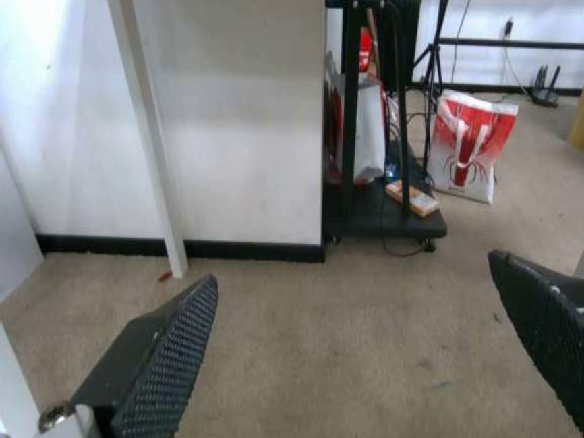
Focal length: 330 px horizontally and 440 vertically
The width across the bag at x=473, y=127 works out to 25 cm.
